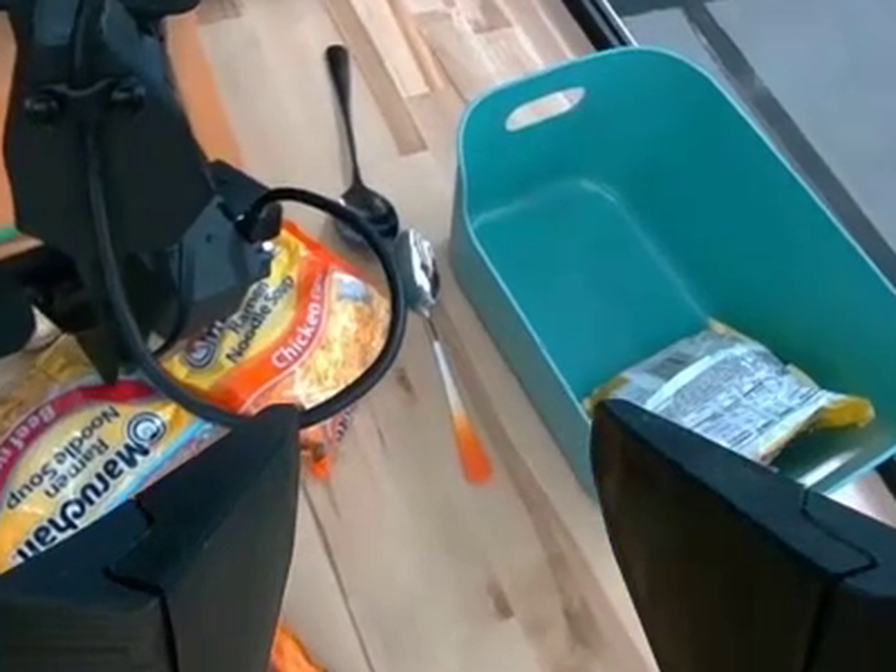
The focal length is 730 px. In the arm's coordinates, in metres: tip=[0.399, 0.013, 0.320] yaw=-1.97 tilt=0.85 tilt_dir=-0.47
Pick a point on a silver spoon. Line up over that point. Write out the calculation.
Silver spoon: pixel (413, 245)
Spot straight below the gripper: (368, 629)
Offset right in the image ≈ 0.024 m
Offset up in the image ≈ 0.231 m
Image right, in the arm's axes = (cos(yaw), sin(yaw)) = (cos(-1.97), sin(-1.97)) = (-0.389, -0.921)
Image up, in the arm's axes = (-sin(yaw), cos(yaw)) = (0.921, -0.389)
Move = offset right · image right + offset up · image up = 0.024 · (-0.389, -0.921) + 0.231 · (0.921, -0.389) = (0.203, -0.112) m
Target = tip + move = (0.399, 0.013) + (0.203, -0.112) = (0.602, -0.099) m
Distance to move = √(0.203² + (-0.112)²) = 0.232 m
Already lined up (within 0.02 m)? 0.232 ≥ 0.02, so no
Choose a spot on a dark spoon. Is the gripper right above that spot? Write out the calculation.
Dark spoon: pixel (364, 200)
Spot straight below the gripper: (368, 629)
Offset right in the image ≈ -0.009 m
Offset up in the image ≈ 0.273 m
Image right, in the arm's axes = (cos(yaw), sin(yaw)) = (cos(-1.97), sin(-1.97)) = (-0.389, -0.921)
Image up, in the arm's axes = (-sin(yaw), cos(yaw)) = (0.921, -0.389)
Move = offset right · image right + offset up · image up = -0.009 · (-0.389, -0.921) + 0.273 · (0.921, -0.389) = (0.255, -0.098) m
Target = tip + move = (0.399, 0.013) + (0.255, -0.098) = (0.654, -0.085) m
Distance to move = √(0.255² + (-0.098)²) = 0.273 m
Lined up (within 0.02 m)? 0.273 ≥ 0.02, so no
